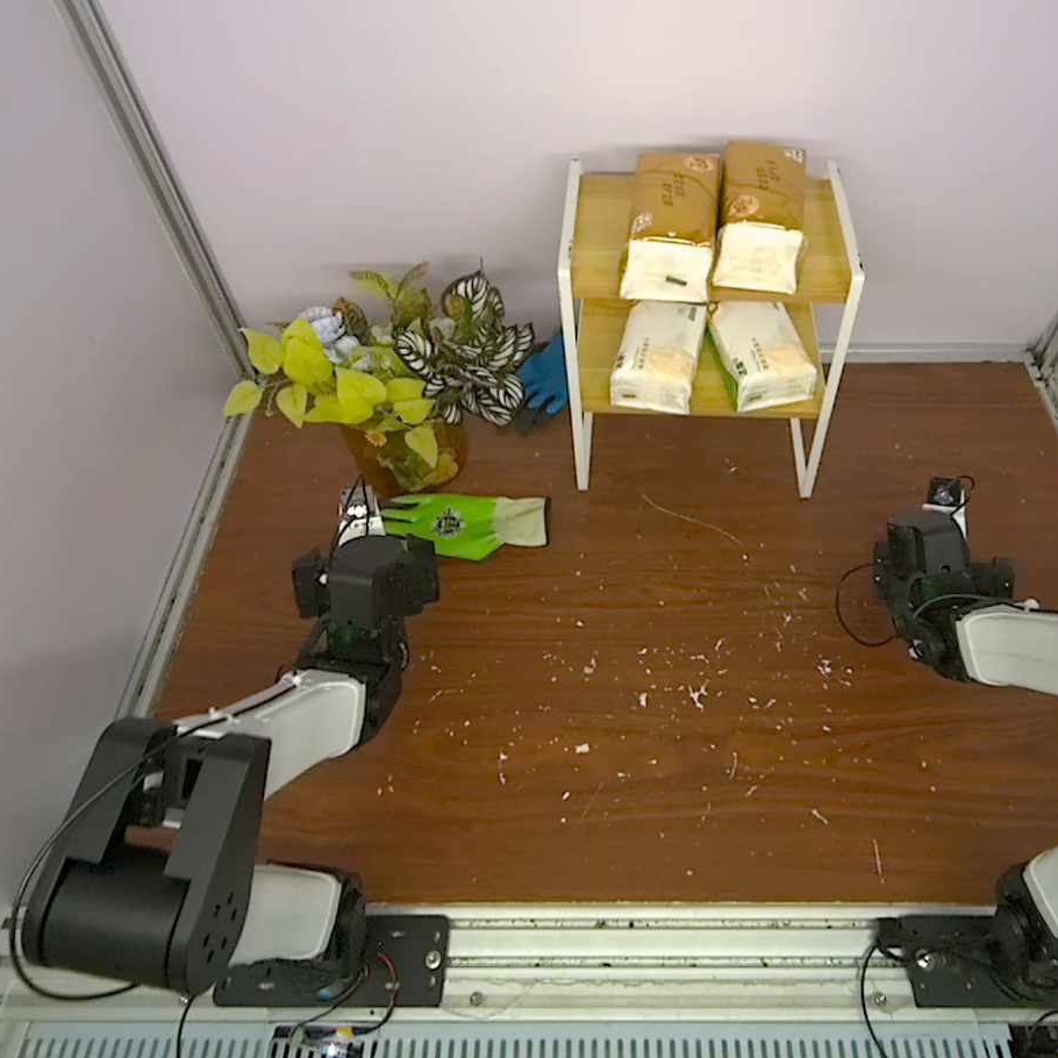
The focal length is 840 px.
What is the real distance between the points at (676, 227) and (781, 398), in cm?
26.4
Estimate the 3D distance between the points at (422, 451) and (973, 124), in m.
0.752
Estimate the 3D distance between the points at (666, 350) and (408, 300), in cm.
31.5
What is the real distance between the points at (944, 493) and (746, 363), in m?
0.243
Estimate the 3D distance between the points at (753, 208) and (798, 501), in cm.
43.5
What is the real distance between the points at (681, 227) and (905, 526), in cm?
34.4
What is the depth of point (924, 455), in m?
1.126
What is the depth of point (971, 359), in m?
1.251
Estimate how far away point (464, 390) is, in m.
0.870
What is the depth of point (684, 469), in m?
1.105
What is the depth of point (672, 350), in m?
0.935
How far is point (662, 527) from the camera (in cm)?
105.5
